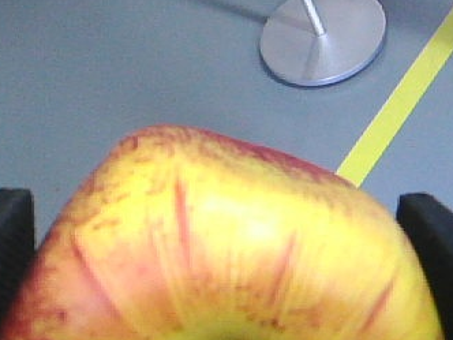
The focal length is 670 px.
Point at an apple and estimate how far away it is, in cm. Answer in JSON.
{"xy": [214, 277], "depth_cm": 8.7}
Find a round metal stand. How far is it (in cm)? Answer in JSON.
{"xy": [306, 51], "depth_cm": 147.3}
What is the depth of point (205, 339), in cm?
8.9
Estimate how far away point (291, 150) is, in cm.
136.2
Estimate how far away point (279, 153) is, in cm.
11.1
